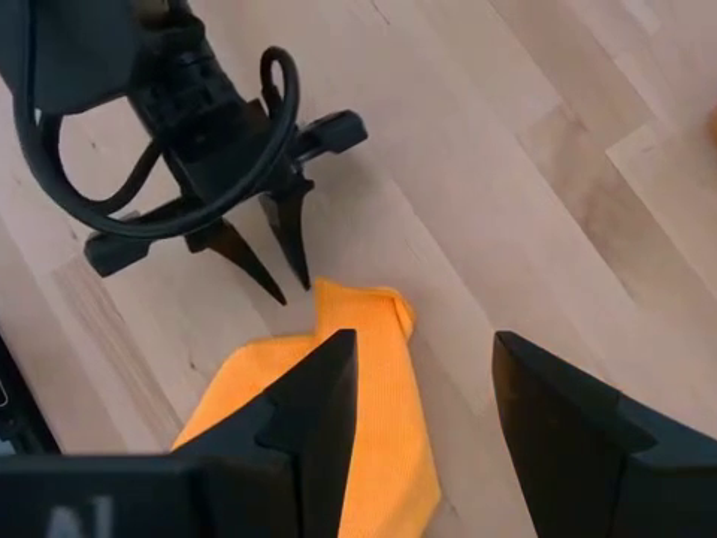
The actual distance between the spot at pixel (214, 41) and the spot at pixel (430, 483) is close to 380 mm.
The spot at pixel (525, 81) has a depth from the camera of 363 mm.
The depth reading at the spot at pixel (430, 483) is 325 mm.
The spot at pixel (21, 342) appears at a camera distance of 406 mm.
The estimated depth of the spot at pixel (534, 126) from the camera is 358 mm.
